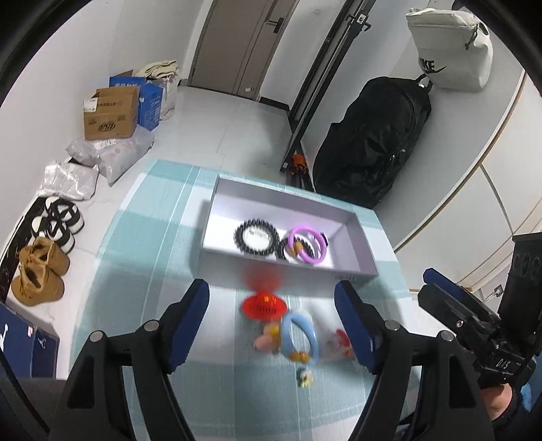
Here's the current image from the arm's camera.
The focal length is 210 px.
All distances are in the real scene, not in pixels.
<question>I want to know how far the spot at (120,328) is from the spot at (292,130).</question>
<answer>Roughly 1914 mm.</answer>
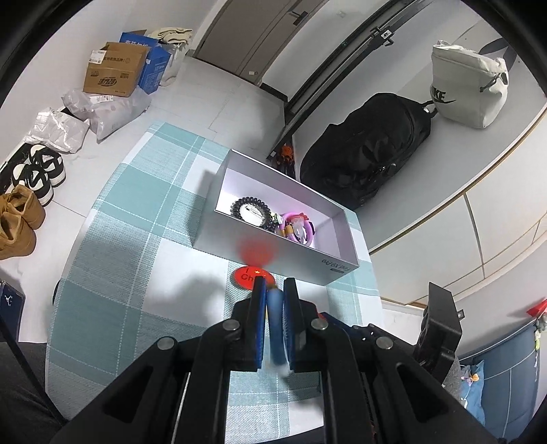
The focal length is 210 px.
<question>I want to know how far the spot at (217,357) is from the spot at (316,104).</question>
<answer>Roughly 1067 mm.</answer>
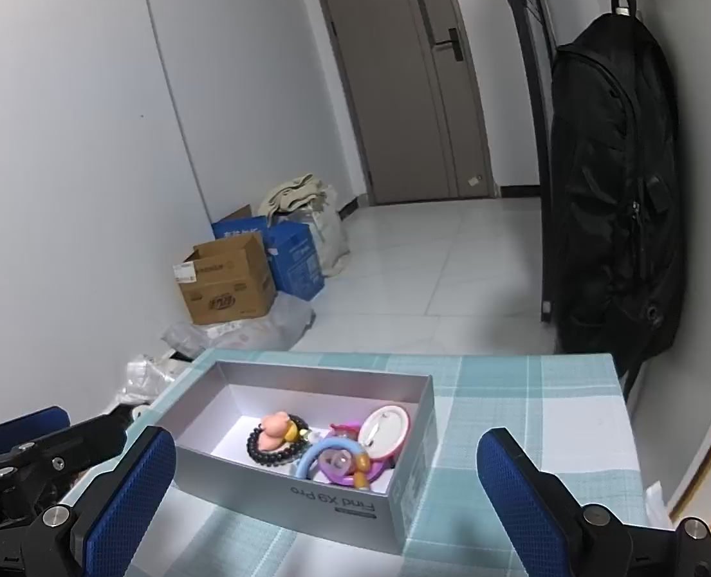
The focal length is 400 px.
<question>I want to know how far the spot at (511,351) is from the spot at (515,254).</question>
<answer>Roughly 684 mm.</answer>
